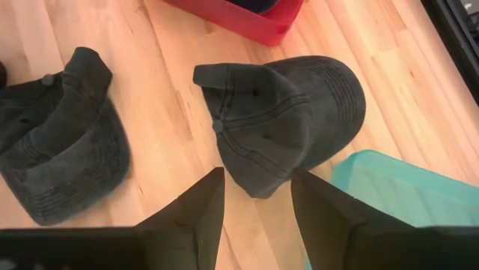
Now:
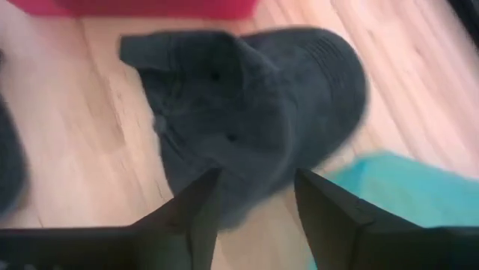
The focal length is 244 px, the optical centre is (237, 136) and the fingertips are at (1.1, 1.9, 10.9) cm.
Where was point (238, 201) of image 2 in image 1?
[272, 178]
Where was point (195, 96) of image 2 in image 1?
[241, 106]
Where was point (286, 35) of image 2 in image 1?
[307, 65]
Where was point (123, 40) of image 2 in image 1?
[196, 69]
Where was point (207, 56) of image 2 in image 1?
[252, 81]
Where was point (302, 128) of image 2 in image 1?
[316, 133]
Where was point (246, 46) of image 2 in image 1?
[279, 76]
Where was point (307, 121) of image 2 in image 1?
[319, 128]
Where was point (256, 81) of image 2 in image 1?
[285, 100]
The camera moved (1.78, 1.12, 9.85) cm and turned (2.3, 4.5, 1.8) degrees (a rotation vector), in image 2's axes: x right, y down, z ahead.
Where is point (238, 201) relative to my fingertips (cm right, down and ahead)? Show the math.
Match in image 1: (272, 178)
Lens distortion: small
With the camera's turn undone = (272, 178) rotated by (-2.3, -4.5, -1.8) degrees = (254, 187)
Shift in x = 254 - 238 = 16 px
Pixels from centre = 254 - 237 = 17 px
Depth = (focal length * move right - pixels from centre * move ahead) / shift = (244 * 1.78 - 17 * 9.85) / 16 = (434.32 - 167.45) / 16 = 266.87 / 16 = 16.7 cm
Right of the camera = (x - centre x) * depth / focal length = (238 - 237) * 16.7 / 244 = 0.1 cm
Down from the camera = (y - centre y) * depth / focal length = (201 - 136) * 16.7 / 244 = 4.4 cm
Offset = (right, down, depth) - fingertips = (0.1, 4.4, 16.7) - (1.1, 1.9, 10.9) = (-1.0, 2.5, 5.8) cm
Between the fingers? no
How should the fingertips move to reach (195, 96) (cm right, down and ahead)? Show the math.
Match in image 1: (241, 106)
Lens distortion: small
With the camera's turn undone = (241, 106) rotated by (-2.3, -4.5, -1.8) degrees = (221, 116)
Shift in x = 221 - 195 = 26 px
Pixels from centre = 221 - 237 = -16 px
Depth = (focal length * move right - pixels from centre * move ahead) / shift = (244 * 1.78 - (-16) * 9.85) / 26 = (434.32 - (-157.6)) / 26 = 591.92 / 26 = 22.8 cm
Right of the camera = (x - centre x) * depth / focal length = (195 - 237) * 22.8 / 244 = -3.9 cm
Down from the camera = (y - centre y) * depth / focal length = (96 - 136) * 22.8 / 244 = -3.7 cm
Offset = (right, down, depth) - fingertips = (-3.9, -3.7, 22.8) - (1.1, 1.9, 10.9) = (-5.0, -5.6, 11.9) cm
Between the fingers? no
